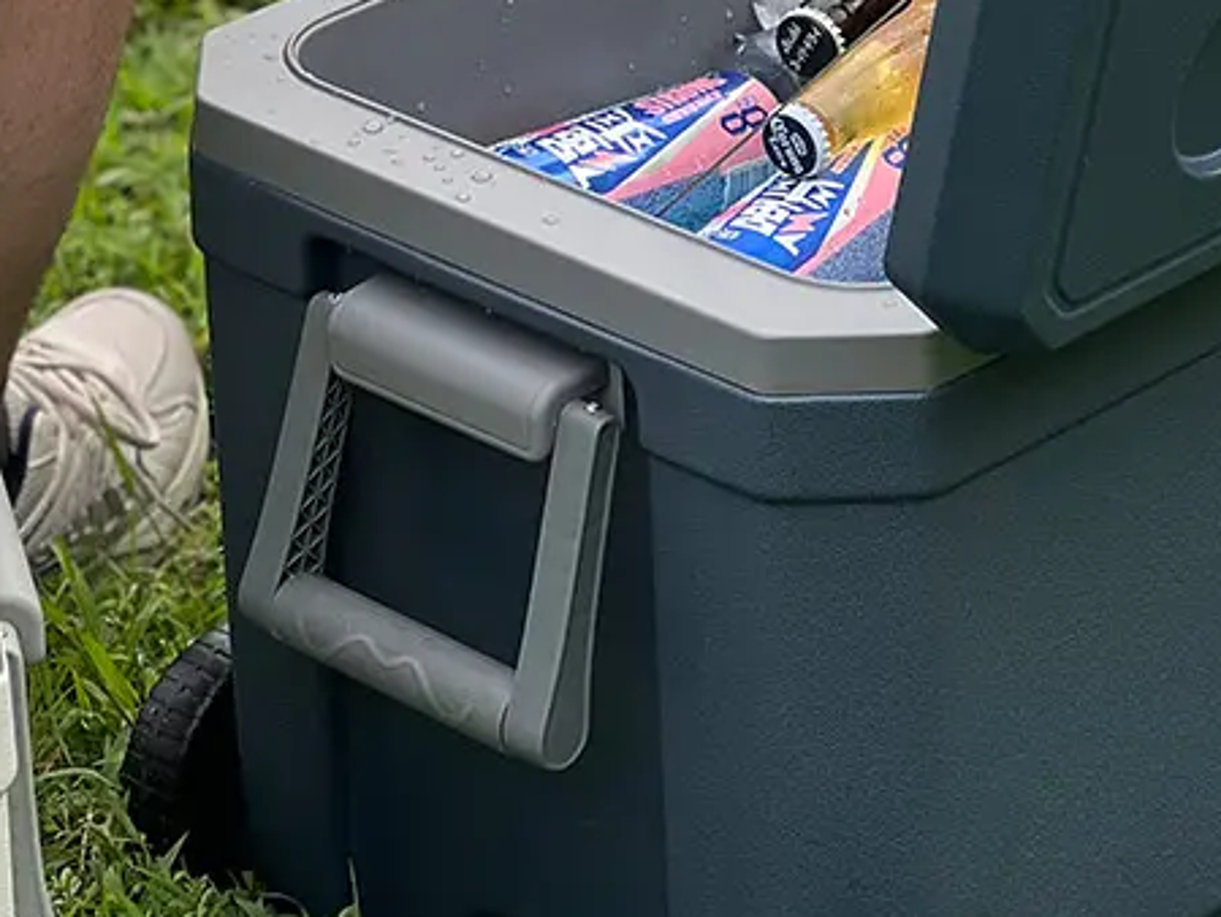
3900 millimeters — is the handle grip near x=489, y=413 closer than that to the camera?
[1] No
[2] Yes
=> 2
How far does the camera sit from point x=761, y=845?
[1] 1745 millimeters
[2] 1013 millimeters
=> 1
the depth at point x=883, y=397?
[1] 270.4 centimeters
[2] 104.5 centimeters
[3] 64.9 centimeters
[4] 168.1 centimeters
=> 4
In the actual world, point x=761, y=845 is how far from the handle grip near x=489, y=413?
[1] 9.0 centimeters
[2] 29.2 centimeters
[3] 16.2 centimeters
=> 3
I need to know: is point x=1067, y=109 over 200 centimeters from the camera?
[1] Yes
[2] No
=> 2
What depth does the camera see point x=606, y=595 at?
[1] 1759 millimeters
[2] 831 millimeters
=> 1
